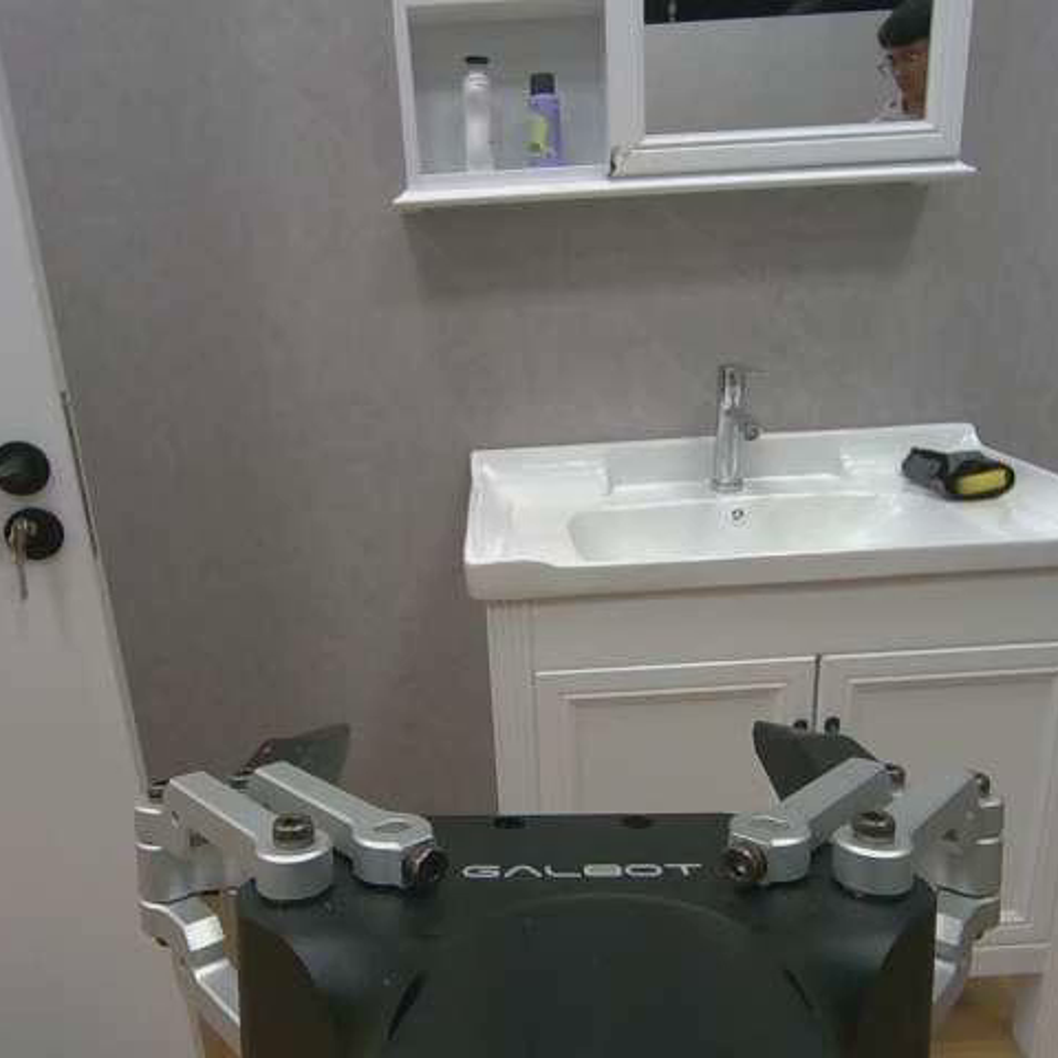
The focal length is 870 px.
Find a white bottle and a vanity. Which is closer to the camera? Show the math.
White bottle: at (477, 82), depth ≈ 115.9 cm
Vanity: at (668, 611), depth ≈ 97.7 cm
Compare the depths: 97.7 < 115.9
Closer: vanity
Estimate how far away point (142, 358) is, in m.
1.339
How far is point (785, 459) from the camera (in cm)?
137.6
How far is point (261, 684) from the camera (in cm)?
151.5
